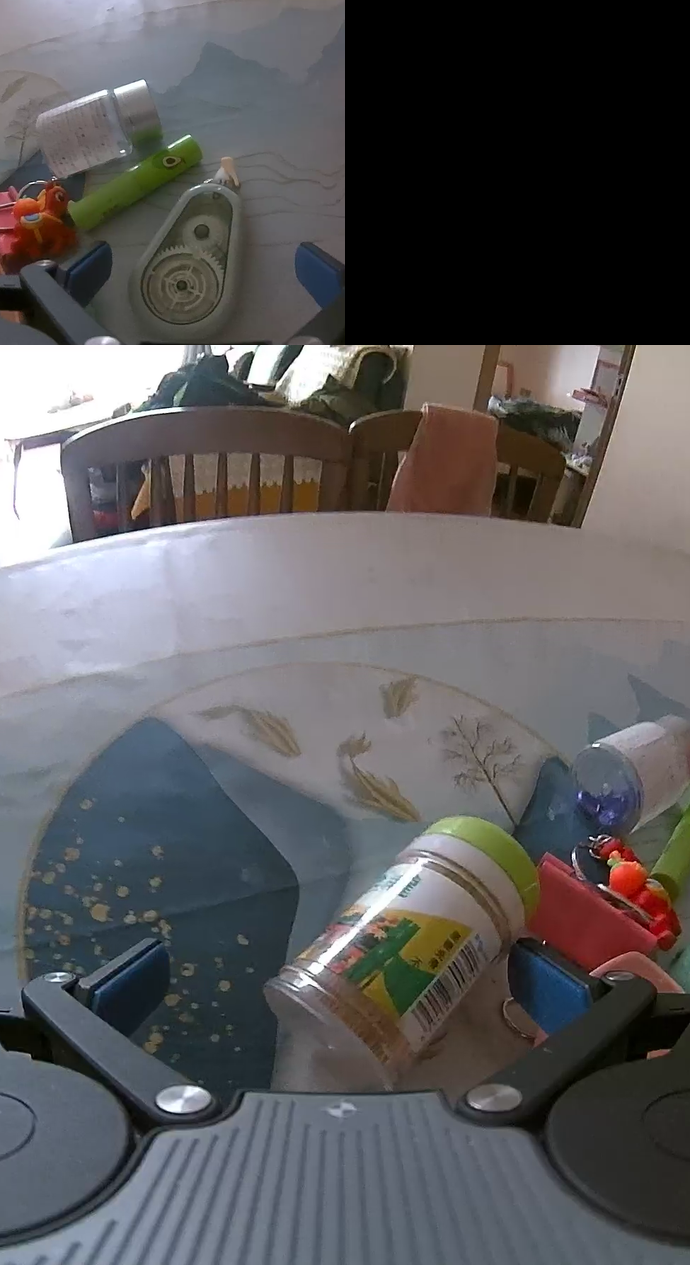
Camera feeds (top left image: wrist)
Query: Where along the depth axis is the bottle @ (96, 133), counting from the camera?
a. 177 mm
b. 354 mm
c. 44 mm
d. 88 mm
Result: a
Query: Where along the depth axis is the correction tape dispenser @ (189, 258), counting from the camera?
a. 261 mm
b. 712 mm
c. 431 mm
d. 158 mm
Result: d
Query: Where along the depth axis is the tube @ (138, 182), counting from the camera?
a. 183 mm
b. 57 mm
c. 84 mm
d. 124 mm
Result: a
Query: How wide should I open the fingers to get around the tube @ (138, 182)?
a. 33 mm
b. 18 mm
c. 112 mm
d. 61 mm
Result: b
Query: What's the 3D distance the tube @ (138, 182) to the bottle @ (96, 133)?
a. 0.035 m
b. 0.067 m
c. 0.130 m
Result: a
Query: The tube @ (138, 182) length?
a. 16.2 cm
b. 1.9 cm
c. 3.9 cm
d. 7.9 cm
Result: d
